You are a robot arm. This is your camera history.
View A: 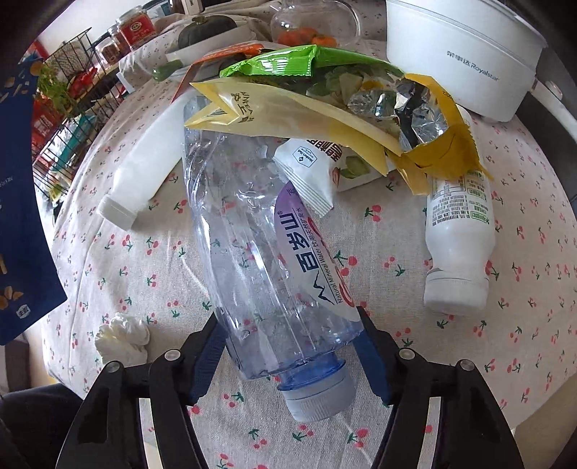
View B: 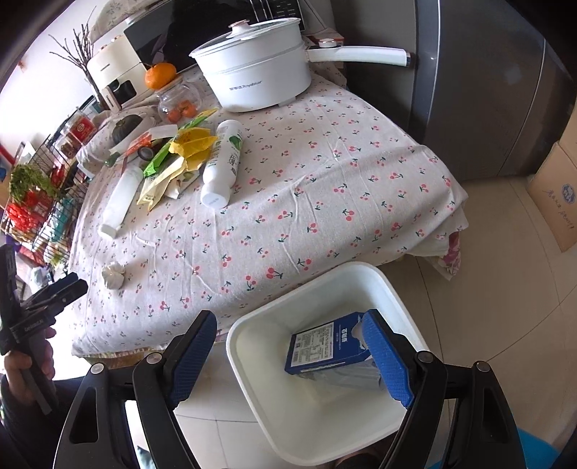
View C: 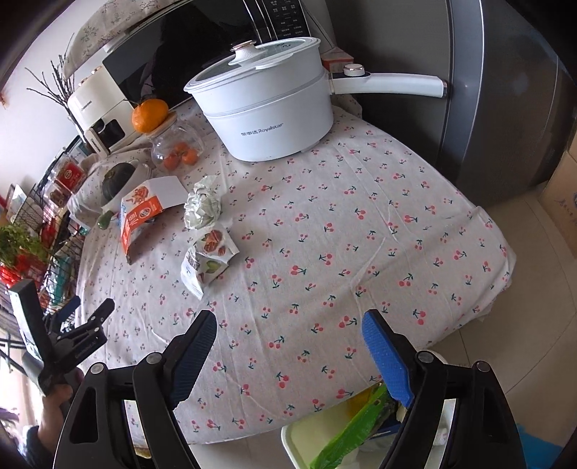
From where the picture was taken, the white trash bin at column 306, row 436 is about 220 mm away.
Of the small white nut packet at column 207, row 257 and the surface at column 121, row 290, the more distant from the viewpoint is the surface at column 121, row 290.
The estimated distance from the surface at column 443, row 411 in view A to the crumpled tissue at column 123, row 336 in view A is 179 mm.
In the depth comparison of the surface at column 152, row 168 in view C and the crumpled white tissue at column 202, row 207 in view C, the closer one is the crumpled white tissue at column 202, row 207 in view C.
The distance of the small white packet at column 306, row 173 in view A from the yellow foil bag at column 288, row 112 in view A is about 49 mm.
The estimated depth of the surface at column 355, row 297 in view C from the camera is 219 mm.
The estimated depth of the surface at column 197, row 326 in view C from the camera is 97 mm.
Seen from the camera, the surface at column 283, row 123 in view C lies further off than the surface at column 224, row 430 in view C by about 99 mm.
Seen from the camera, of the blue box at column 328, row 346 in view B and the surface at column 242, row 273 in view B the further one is the blue box at column 328, row 346 in view B.
